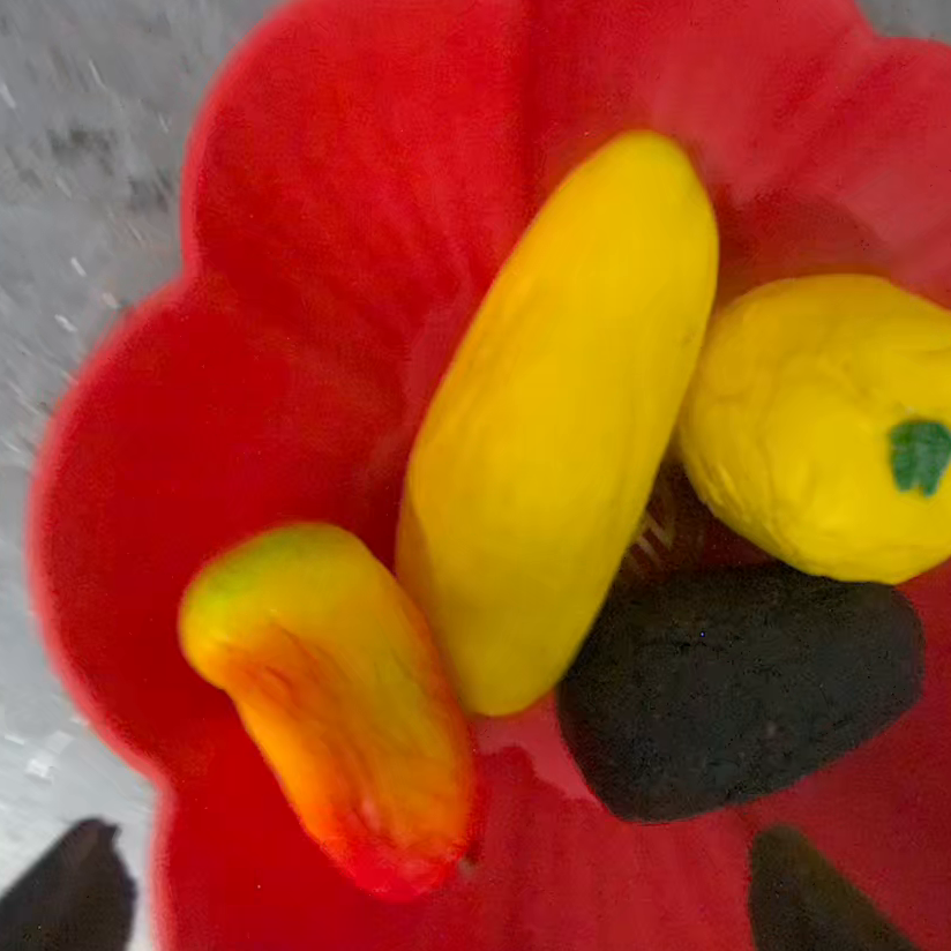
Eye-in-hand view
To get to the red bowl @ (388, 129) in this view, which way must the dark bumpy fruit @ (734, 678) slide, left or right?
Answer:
left
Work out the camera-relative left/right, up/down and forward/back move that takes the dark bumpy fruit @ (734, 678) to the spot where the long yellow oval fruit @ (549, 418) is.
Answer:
left 2 inches, up 2 inches, back 1 inch
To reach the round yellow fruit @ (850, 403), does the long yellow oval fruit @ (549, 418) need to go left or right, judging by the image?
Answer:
right
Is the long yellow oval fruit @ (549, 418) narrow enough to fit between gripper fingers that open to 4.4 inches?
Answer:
yep
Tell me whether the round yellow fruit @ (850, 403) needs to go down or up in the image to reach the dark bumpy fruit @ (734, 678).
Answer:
down
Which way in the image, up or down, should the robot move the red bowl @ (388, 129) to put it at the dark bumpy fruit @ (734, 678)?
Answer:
down
